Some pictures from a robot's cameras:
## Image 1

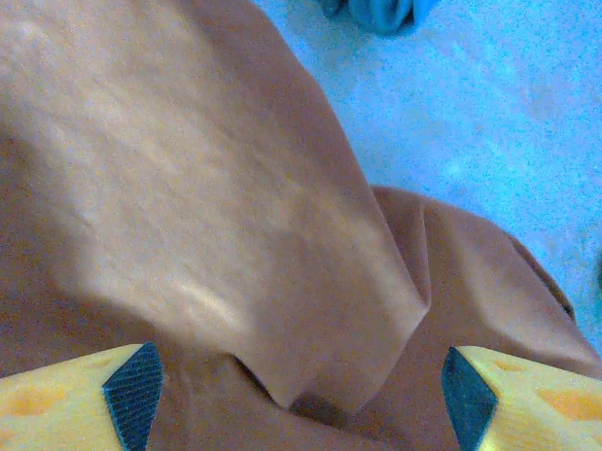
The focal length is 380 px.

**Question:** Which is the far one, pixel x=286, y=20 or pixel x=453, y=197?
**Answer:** Pixel x=453, y=197

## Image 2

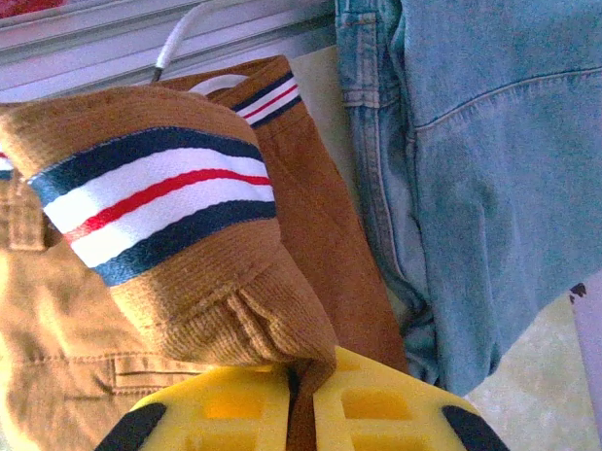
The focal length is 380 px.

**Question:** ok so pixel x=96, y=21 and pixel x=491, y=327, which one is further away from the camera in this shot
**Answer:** Pixel x=491, y=327

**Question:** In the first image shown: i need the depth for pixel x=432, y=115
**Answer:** Approx. 242 mm

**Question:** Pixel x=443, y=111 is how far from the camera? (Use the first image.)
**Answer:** Approx. 247 mm

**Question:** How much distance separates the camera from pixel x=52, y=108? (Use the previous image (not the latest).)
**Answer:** Approx. 142 mm

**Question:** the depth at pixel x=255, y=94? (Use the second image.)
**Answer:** Approx. 236 mm

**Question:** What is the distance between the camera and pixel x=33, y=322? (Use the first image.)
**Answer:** Approx. 143 mm

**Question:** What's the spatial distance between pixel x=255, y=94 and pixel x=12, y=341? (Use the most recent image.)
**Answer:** Approx. 177 mm

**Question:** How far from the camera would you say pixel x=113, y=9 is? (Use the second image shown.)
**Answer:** Approx. 234 mm

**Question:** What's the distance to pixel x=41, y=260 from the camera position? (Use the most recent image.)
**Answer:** Approx. 149 mm

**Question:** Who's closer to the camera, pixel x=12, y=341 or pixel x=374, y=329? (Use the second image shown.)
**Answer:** Pixel x=12, y=341

